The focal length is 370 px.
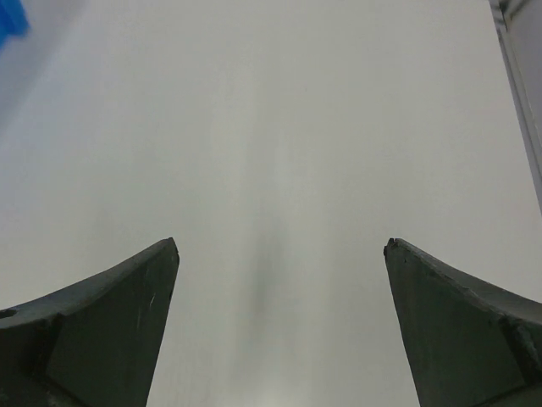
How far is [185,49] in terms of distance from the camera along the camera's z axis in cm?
37.6

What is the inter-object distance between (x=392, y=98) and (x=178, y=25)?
24.4 cm

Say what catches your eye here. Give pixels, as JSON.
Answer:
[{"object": "rail", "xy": [538, 170]}]

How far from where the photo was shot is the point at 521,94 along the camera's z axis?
1.609 ft

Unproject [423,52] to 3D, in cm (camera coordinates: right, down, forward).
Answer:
(18.8, -18.6, 44.3)

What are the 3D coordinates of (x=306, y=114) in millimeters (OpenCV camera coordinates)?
(37, -91, 371)

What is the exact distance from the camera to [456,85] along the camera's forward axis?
431 millimetres

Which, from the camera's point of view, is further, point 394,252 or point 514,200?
point 514,200

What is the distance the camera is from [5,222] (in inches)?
10.99

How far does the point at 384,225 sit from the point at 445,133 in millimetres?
145

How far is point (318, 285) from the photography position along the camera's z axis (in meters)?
0.302

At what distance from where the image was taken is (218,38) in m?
0.390

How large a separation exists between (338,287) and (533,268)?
0.208 meters

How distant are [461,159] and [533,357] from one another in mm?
370

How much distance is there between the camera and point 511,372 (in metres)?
0.066

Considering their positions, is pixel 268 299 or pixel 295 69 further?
pixel 295 69

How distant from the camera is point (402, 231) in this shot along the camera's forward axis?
1.106 feet

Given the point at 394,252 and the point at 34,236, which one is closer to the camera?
the point at 394,252
